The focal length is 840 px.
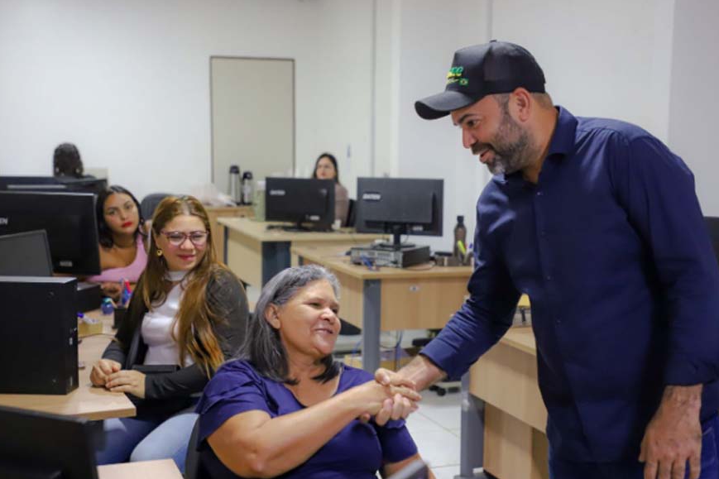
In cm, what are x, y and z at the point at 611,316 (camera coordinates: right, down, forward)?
(53, 16, 179)

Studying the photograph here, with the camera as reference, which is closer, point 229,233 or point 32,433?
point 32,433

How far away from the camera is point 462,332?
2.09m

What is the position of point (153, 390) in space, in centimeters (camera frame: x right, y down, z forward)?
(-66, 49, 272)

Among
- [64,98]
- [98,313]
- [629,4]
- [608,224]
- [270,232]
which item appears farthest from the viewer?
[64,98]

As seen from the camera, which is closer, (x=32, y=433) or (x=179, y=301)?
(x=32, y=433)

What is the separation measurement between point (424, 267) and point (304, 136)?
4575 mm

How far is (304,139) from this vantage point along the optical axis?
919cm

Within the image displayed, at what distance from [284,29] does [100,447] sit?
8341mm

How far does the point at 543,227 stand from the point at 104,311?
2324 millimetres

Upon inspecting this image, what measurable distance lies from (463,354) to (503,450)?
169cm

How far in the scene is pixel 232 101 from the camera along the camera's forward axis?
889 centimetres

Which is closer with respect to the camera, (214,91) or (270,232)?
(270,232)

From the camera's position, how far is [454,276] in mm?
4843

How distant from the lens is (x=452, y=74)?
72.4 inches

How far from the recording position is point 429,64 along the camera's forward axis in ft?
22.0

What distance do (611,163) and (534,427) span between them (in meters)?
1.76

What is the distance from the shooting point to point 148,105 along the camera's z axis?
8612 millimetres

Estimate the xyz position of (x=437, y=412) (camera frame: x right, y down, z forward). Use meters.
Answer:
(0.44, 0.99, 4.82)

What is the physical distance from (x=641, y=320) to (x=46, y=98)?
7.64 m

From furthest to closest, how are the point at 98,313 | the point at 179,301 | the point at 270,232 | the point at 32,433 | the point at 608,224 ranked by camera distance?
the point at 270,232, the point at 98,313, the point at 179,301, the point at 608,224, the point at 32,433

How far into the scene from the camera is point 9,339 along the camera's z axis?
2305 millimetres

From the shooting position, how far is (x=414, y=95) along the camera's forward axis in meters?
6.71
